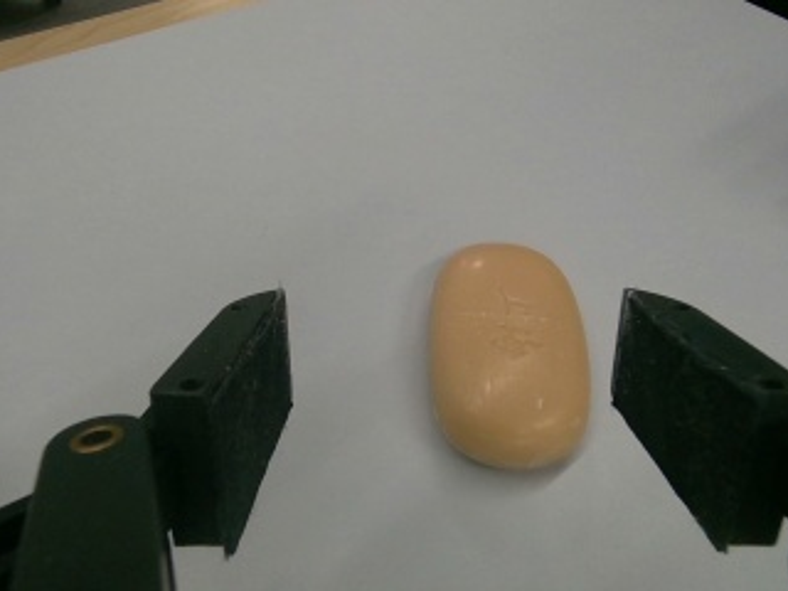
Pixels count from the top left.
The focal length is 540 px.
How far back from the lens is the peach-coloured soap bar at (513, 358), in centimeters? 18.4cm
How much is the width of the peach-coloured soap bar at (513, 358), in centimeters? 5.6cm
